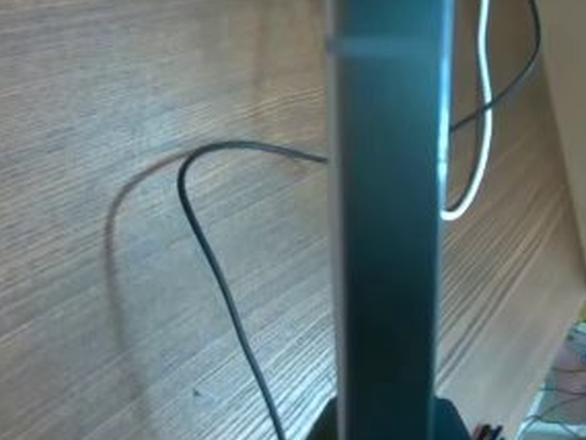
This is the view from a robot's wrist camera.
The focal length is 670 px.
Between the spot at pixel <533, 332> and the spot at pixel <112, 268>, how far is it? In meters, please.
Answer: 0.557 meters.
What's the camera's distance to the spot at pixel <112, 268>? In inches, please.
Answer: 14.3 inches.
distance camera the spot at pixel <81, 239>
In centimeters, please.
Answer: 35.1 centimeters.
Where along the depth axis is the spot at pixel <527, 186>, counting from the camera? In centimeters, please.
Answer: 77.4 centimeters.
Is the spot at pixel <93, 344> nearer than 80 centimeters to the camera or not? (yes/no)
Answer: Yes.
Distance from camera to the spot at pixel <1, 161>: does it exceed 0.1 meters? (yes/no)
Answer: Yes.
